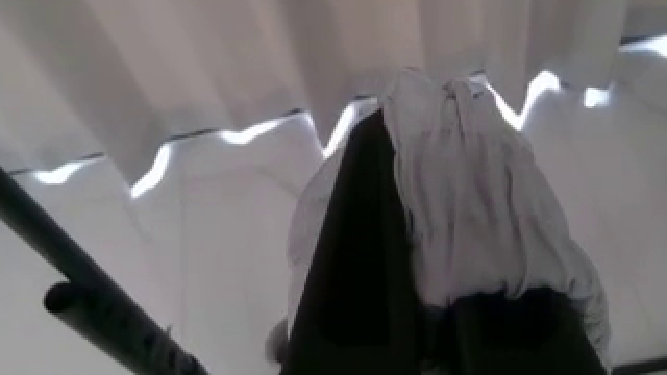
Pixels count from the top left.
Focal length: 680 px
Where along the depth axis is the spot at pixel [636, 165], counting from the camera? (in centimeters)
Maybe 128.4 cm.

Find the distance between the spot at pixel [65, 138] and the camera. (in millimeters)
About 1408 mm.

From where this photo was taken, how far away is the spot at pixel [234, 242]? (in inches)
That's 53.2 in.

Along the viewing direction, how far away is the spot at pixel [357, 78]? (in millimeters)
It's about 1363 mm away.

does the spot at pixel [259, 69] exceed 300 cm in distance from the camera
no

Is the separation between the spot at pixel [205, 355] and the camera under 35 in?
no

